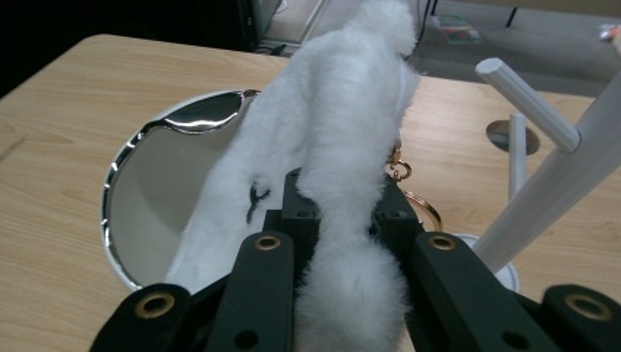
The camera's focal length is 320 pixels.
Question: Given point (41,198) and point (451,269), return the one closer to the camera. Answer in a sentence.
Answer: Of point (41,198) and point (451,269), the lower depth value goes to point (451,269).

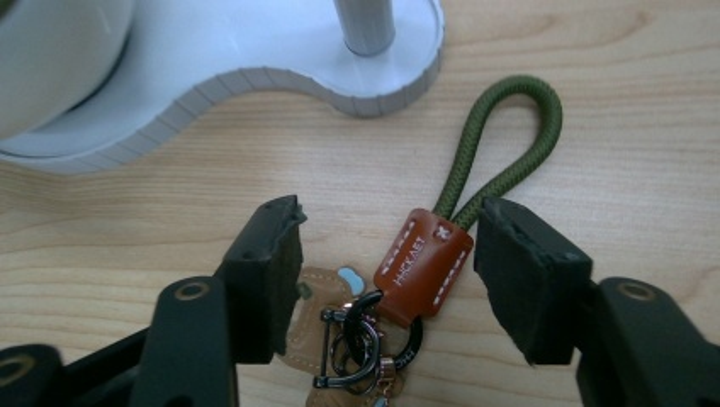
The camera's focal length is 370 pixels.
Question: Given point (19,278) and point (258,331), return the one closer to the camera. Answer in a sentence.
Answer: Of point (19,278) and point (258,331), the lower depth value goes to point (258,331).

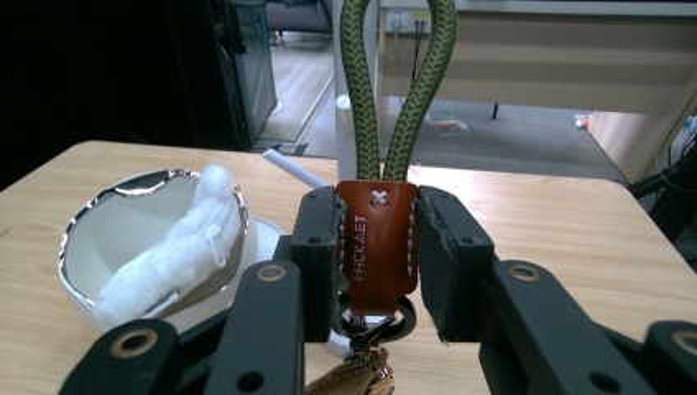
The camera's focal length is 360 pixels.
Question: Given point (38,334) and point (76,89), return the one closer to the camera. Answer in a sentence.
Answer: Of point (38,334) and point (76,89), the lower depth value goes to point (38,334).

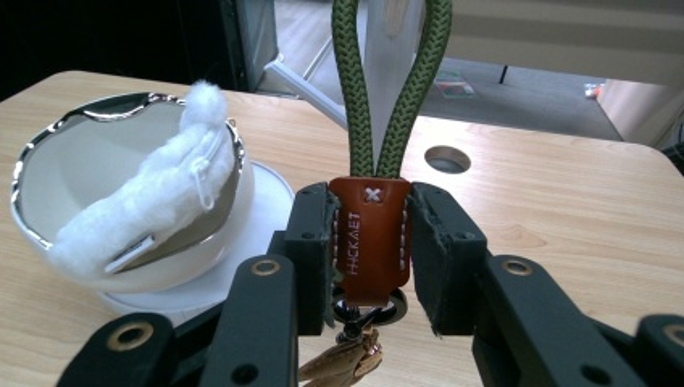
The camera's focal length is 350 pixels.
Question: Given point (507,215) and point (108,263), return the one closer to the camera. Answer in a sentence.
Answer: Of point (507,215) and point (108,263), the lower depth value goes to point (108,263).

